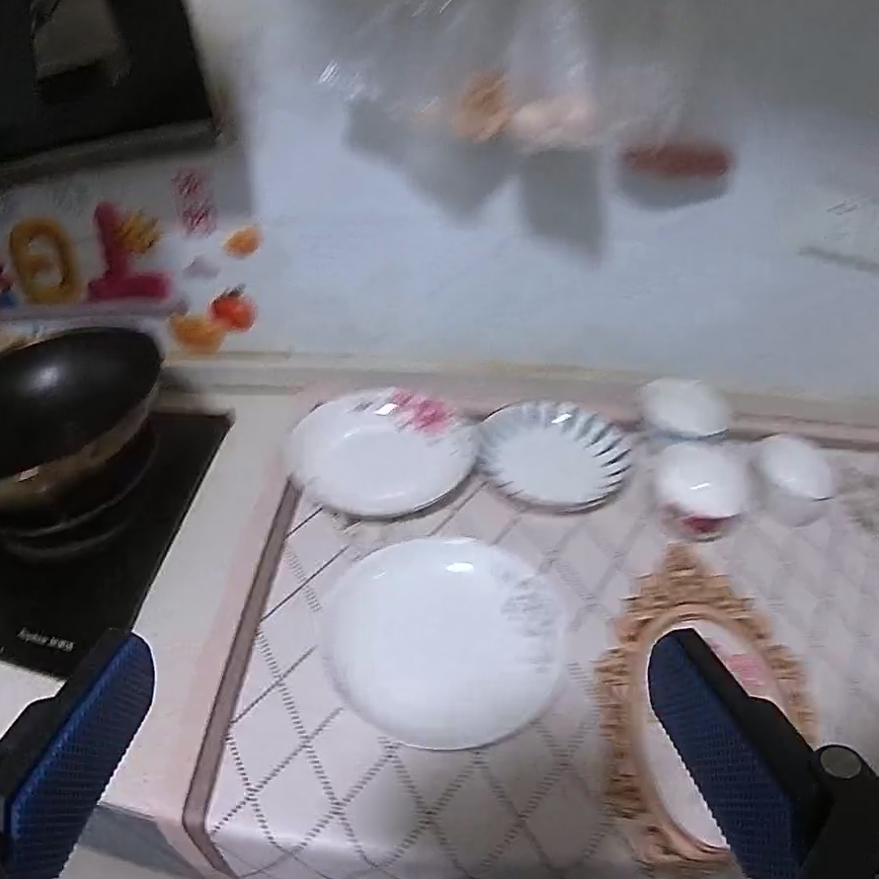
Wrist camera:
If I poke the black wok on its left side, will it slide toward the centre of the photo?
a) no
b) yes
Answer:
b) yes
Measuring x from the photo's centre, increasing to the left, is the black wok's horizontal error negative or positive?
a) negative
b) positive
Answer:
b) positive
